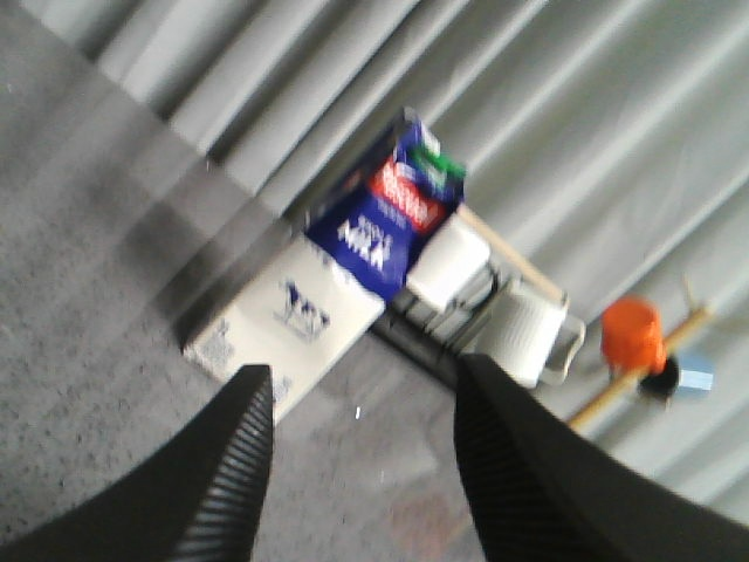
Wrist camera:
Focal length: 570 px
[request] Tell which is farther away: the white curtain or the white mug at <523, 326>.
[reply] white curtain
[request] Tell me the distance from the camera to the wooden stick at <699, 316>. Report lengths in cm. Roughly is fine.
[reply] 80
